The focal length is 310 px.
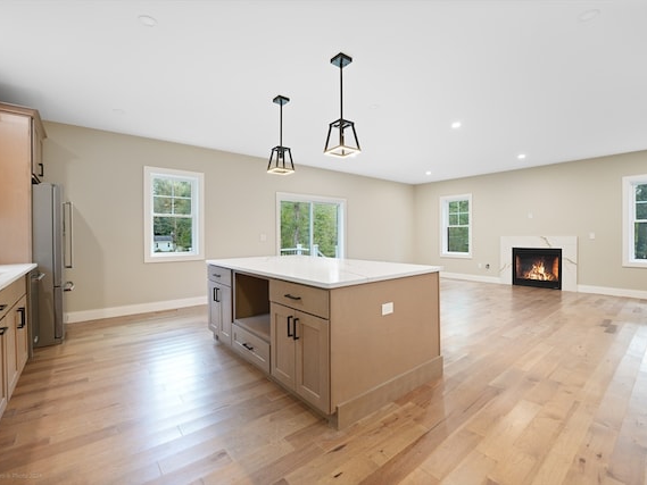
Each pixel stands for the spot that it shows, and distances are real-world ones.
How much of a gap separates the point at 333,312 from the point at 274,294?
61cm

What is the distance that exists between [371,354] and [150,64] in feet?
9.95

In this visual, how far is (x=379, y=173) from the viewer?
297 inches

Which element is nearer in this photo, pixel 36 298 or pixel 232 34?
pixel 232 34

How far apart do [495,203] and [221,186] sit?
621 centimetres

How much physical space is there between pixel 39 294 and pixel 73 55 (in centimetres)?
235

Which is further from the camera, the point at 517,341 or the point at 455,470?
the point at 517,341

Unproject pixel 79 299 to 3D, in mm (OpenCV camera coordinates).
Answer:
(-3299, 768, 4220)

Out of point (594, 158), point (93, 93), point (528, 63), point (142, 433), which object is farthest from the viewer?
point (594, 158)

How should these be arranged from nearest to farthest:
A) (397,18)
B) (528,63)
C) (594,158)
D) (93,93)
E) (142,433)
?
1. (142,433)
2. (397,18)
3. (528,63)
4. (93,93)
5. (594,158)

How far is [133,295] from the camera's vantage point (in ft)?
15.2

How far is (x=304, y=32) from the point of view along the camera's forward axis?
234cm

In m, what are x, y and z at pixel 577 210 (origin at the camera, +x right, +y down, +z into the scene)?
(5.08, -0.64, 6.33)

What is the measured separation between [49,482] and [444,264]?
27.5ft

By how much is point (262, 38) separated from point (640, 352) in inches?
176

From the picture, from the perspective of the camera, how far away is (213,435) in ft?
5.99

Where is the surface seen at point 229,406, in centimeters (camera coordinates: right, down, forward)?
(-65, 112, 214)

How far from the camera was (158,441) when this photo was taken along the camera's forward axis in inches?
69.8

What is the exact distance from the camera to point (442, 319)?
4.33 meters

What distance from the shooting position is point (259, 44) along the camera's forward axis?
8.17 ft

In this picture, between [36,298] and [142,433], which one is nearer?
[142,433]

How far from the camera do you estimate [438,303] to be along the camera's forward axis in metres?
2.58

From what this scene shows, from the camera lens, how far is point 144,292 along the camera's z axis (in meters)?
4.72
